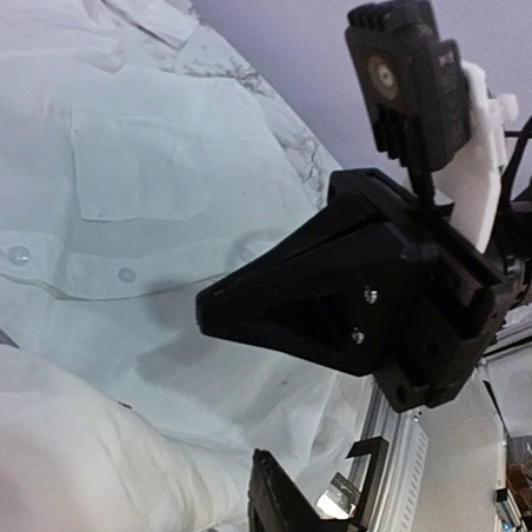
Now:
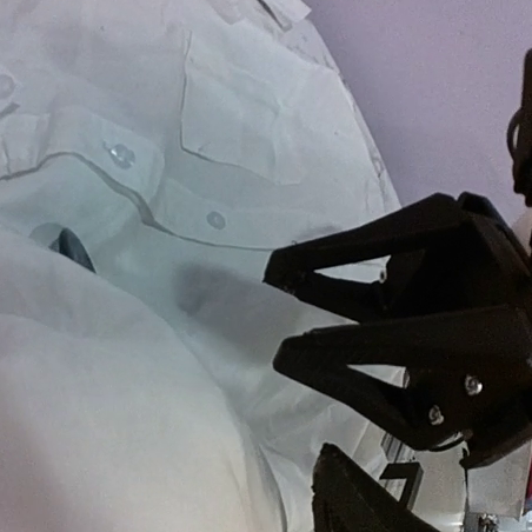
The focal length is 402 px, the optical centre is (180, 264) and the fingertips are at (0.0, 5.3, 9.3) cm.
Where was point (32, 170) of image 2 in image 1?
out of view
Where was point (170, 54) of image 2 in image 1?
[55, 136]
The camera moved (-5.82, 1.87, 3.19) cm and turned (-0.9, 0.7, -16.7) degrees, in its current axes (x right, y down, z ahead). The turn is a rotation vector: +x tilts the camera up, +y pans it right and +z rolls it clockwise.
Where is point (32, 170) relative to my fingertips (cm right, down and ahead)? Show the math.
Same point in image 1: out of view, so can't triangulate
Depth by eye ≈ 15.0 cm
Right of the camera ≈ -5.9 cm
Down from the camera ≈ -3.8 cm
Offset = (right, down, depth) − fingertips = (-5.9, -3.8, 15.0) − (0.0, 5.3, 9.3) = (-5.9, -9.1, 5.7) cm
If I closed now, would that point be between the fingertips? no
